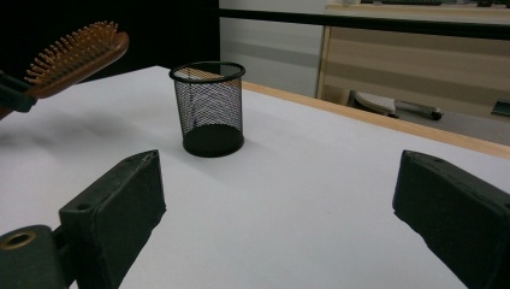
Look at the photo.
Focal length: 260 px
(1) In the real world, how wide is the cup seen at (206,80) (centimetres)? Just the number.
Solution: 7
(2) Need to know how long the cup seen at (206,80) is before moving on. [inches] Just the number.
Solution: 5
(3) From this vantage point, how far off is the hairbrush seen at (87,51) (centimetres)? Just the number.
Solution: 31
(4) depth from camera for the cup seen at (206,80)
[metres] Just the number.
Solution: 0.28
